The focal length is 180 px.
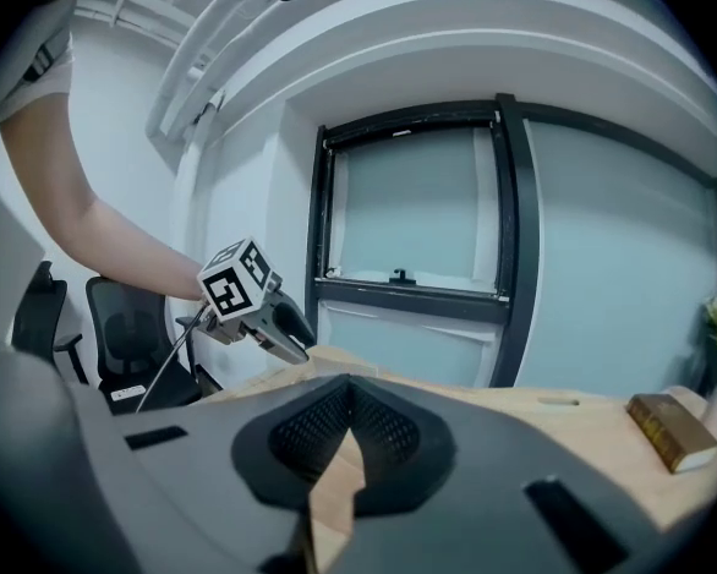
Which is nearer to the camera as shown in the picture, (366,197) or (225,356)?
(366,197)

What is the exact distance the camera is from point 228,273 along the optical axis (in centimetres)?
18.6

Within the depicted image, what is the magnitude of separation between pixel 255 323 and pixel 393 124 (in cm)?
92.4

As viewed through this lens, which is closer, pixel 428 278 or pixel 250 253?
pixel 250 253

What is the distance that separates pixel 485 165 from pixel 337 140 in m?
0.695

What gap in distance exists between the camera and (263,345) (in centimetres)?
24.3

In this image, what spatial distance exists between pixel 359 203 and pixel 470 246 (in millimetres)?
542

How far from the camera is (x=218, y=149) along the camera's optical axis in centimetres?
90.9

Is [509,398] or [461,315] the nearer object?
[509,398]

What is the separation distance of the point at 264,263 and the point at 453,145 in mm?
880

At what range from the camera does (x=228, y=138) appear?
849mm

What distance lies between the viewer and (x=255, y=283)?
0.209 metres

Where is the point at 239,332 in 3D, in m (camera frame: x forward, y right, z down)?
(0.234, -0.171, 0.065)

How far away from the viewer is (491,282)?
626mm

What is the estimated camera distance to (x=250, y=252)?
0.220m

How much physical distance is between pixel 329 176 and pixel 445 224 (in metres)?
0.606

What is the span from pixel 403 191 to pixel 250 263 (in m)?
0.751

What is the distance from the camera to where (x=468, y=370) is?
2.193 ft

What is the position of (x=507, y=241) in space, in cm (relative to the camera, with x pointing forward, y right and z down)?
(53.8, 52.5, -16.0)

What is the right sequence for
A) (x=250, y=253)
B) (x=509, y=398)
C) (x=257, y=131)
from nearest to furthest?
(x=250, y=253) < (x=509, y=398) < (x=257, y=131)

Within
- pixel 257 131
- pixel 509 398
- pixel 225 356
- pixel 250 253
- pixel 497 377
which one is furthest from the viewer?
pixel 225 356

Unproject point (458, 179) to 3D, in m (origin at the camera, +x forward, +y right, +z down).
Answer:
(0.644, 0.411, -0.445)

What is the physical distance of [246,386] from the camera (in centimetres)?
33.6
